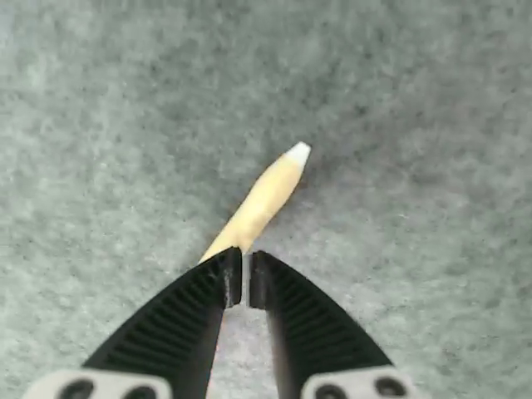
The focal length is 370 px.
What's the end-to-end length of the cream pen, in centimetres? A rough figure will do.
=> 4
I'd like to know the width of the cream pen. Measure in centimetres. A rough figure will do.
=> 1
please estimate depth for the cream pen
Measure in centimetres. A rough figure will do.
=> 12
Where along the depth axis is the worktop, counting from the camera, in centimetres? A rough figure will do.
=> 12
